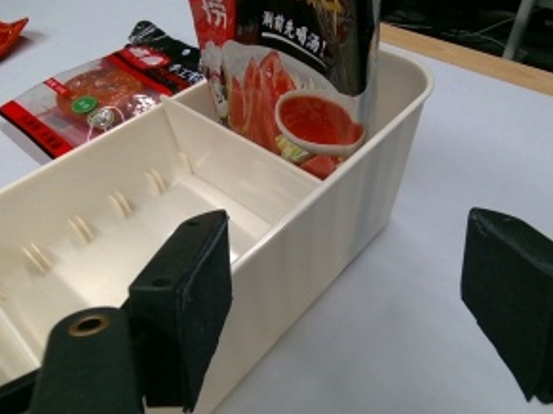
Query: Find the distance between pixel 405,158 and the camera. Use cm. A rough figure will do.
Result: The picture puts pixel 405,158 at a depth of 20 centimeters.
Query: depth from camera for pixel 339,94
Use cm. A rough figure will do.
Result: The range from the camera to pixel 339,94 is 15 centimeters.
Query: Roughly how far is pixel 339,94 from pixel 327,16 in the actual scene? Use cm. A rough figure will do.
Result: Pixel 339,94 and pixel 327,16 are 3 centimeters apart.
